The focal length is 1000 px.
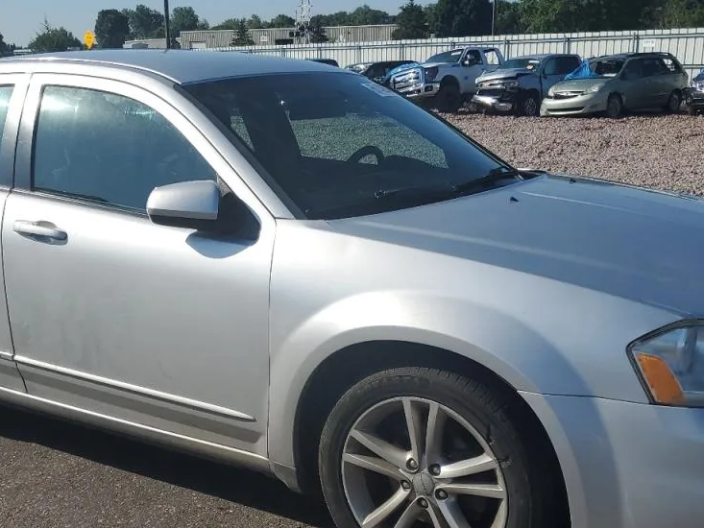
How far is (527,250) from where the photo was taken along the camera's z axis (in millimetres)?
3101

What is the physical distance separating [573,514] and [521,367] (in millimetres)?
443

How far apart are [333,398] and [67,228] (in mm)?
1223

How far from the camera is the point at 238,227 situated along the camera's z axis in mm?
3366

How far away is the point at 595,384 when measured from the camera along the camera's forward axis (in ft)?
9.04

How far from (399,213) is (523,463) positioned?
101 centimetres

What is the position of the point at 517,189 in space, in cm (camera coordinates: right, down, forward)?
(64, -29, 395)

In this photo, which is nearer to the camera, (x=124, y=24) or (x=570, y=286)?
(x=570, y=286)

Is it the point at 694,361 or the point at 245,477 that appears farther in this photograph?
the point at 245,477

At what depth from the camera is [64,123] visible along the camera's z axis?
3904mm

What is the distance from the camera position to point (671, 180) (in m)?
12.2

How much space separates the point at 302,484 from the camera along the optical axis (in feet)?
11.1

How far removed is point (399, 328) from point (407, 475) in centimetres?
47

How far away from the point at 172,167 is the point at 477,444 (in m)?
1.48

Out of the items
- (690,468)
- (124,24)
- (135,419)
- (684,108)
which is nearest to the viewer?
(690,468)

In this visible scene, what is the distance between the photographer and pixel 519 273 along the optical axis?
294cm

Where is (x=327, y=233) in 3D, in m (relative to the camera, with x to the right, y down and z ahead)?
(-0.08, -0.10, 3.25)

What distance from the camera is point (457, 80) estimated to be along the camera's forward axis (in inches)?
1126

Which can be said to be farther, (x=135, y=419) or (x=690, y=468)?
(x=135, y=419)

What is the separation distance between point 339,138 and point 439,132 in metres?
0.63

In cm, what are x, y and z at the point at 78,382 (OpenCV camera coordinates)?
(-104, 45, 376)

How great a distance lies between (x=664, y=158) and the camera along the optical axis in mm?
14910

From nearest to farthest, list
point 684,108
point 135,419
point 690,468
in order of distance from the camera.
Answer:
point 690,468 < point 135,419 < point 684,108
